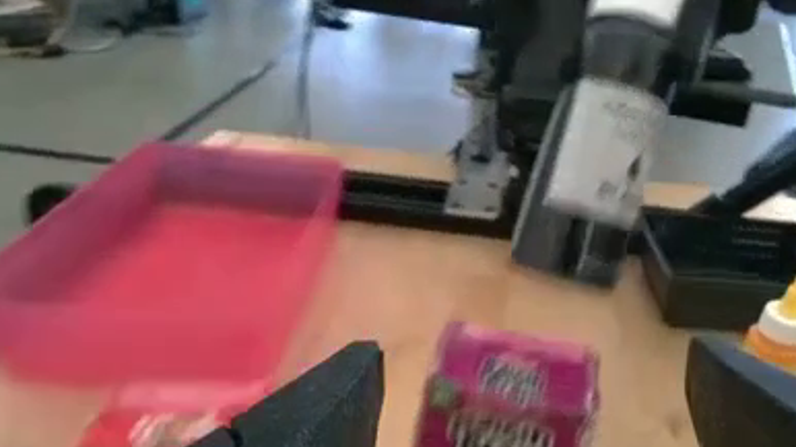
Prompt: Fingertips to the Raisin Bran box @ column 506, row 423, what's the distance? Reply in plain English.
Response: Looks like 185 millimeters.

